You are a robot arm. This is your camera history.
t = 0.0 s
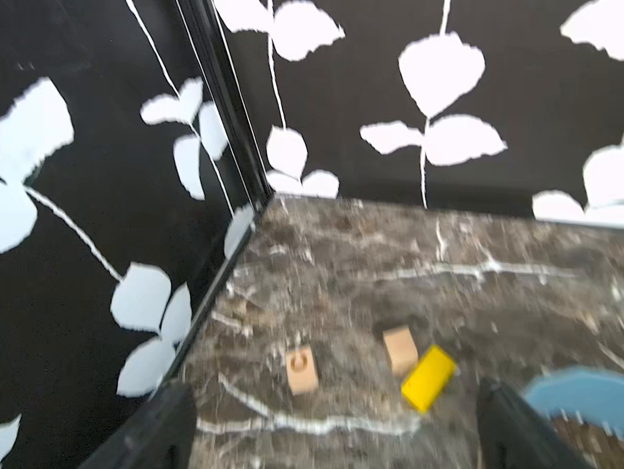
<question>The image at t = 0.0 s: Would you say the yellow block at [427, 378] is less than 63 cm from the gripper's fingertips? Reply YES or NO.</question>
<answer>YES</answer>
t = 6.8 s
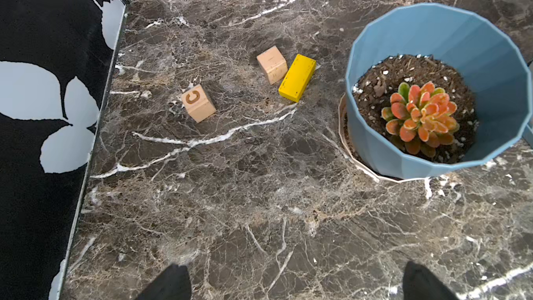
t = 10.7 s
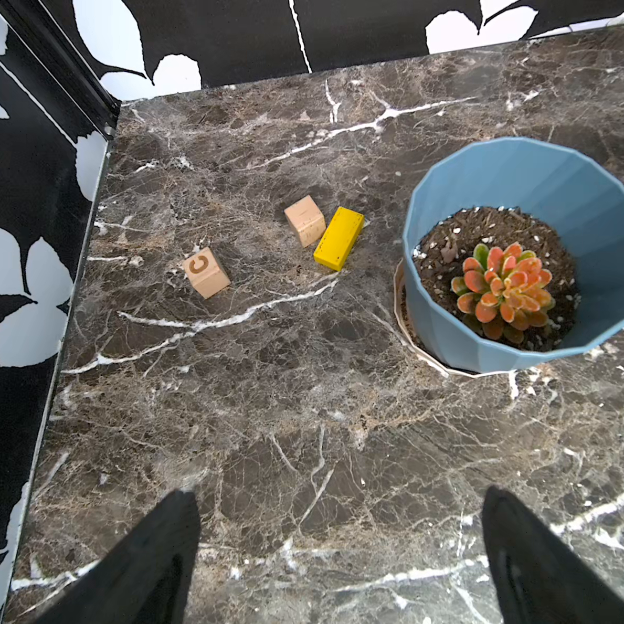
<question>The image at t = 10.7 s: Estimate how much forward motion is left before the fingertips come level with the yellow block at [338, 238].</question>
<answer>28 cm</answer>
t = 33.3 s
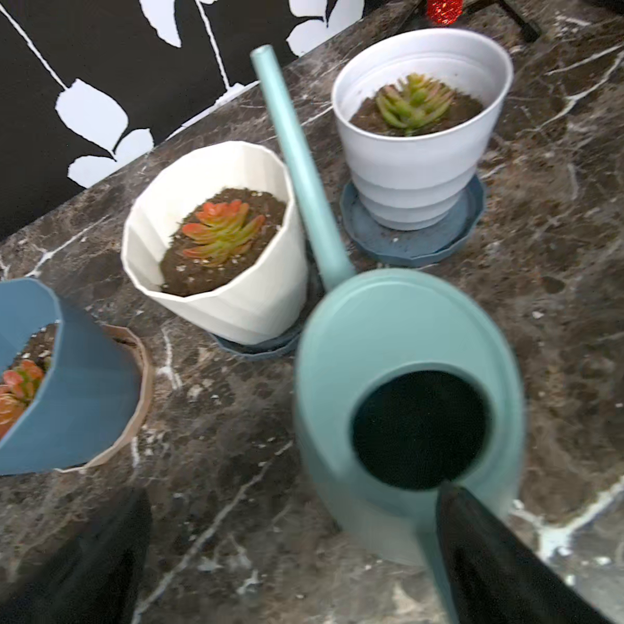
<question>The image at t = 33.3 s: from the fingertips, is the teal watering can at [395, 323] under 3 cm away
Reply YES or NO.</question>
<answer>NO</answer>
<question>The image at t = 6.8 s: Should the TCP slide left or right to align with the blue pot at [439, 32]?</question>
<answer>right</answer>
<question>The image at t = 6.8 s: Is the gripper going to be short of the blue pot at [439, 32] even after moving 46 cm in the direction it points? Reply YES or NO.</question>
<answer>NO</answer>
